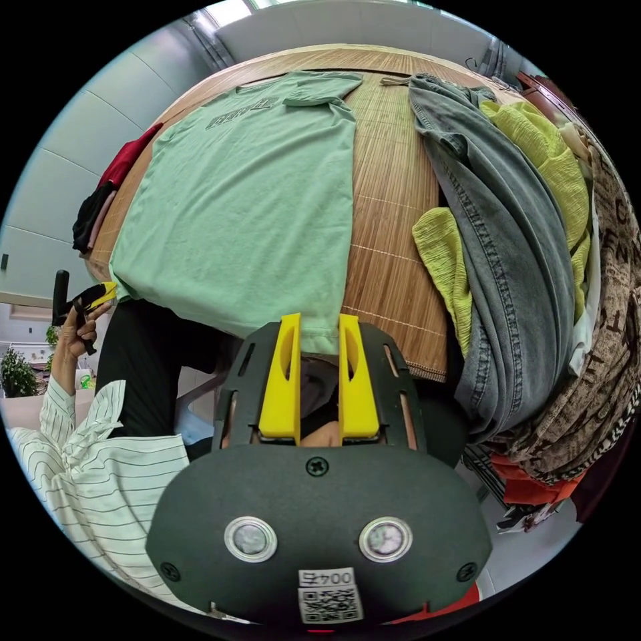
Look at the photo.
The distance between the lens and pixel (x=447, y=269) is 17 cm.
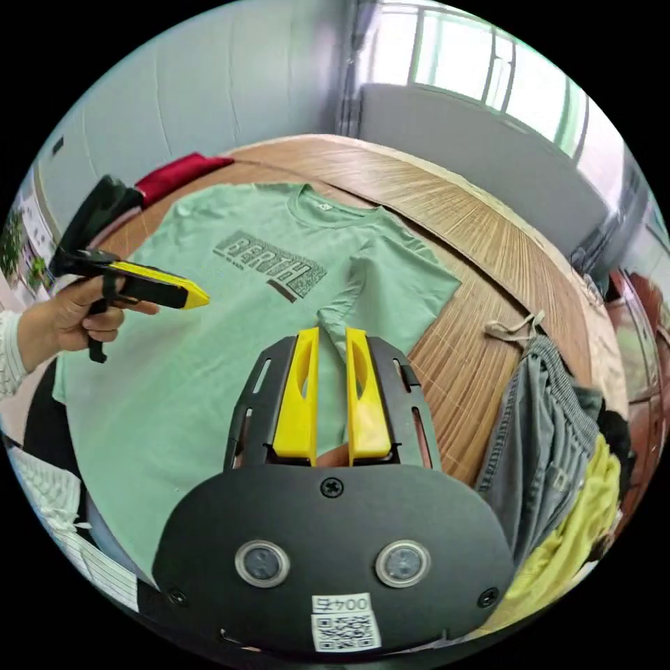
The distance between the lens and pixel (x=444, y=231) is 36 cm.
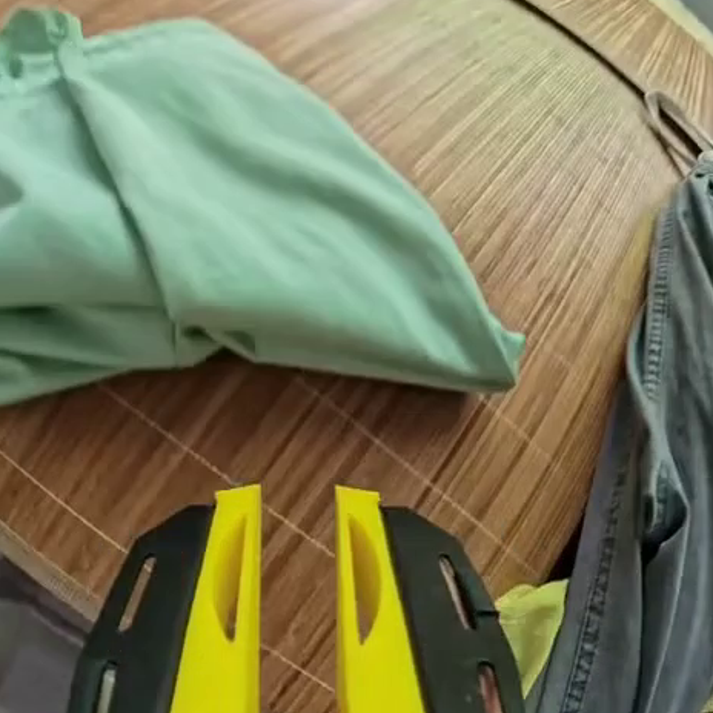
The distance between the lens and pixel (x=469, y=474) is 27 cm.
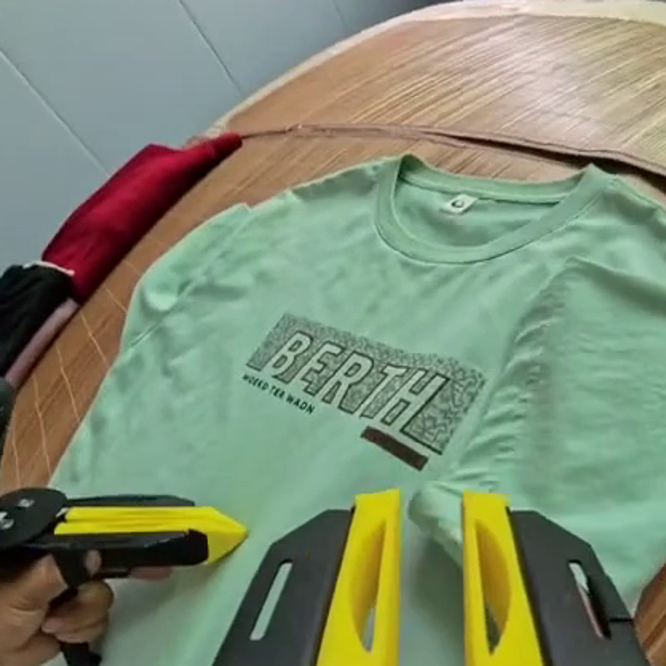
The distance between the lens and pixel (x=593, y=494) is 19 cm.
